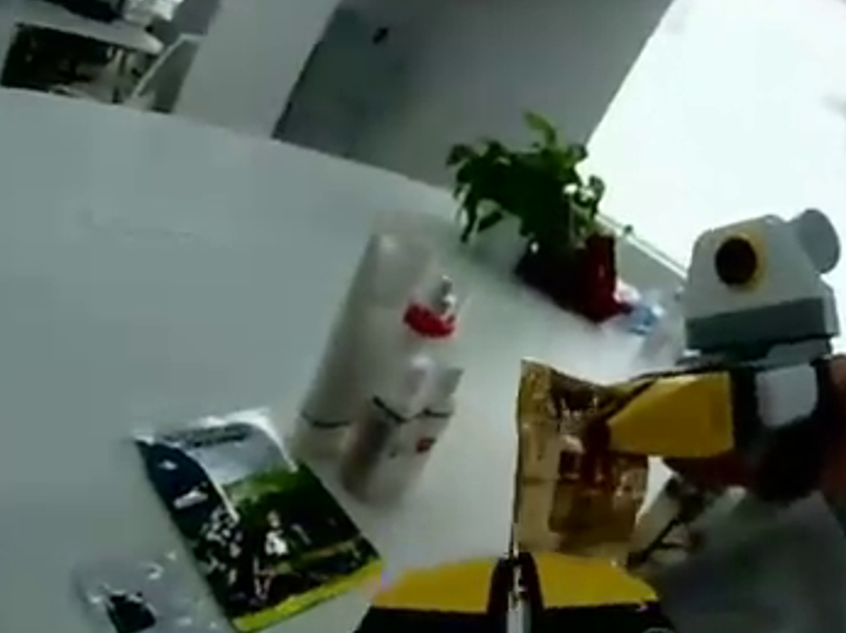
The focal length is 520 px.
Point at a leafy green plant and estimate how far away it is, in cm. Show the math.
Location: (531, 184)
Edge pixels: (458, 200), (583, 175)
Span in pixels = √((583 - 458)² + (200 - 175)²) = 127 px
Actual span ≈ 28.8 cm
Distance from the camera = focal length × actual span / span in pixels = 520 × 28.8 / 127 = 117.9 cm
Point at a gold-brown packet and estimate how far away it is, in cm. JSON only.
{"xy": [580, 490], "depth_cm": 13.6}
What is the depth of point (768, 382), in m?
0.165
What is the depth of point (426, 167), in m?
3.053
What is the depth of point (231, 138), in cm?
102.0
